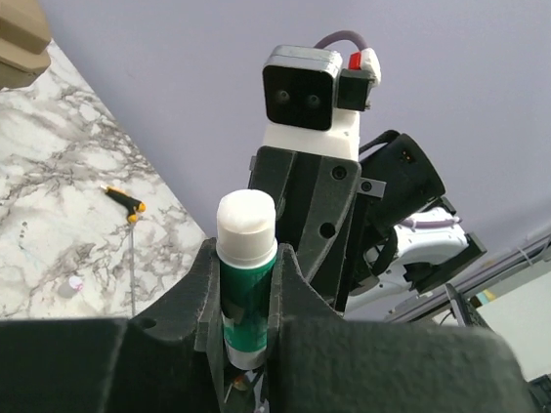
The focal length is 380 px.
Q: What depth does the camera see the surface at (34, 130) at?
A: It's 58.5 centimetres away.
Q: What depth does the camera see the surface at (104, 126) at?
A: It's 75.7 centimetres away.
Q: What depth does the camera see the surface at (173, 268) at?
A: It's 68.2 centimetres away.
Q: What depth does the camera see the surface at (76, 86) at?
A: It's 76.1 centimetres away.
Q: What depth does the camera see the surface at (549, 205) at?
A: It's 74.8 centimetres away.
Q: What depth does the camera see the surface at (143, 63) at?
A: It's 80.7 centimetres away.
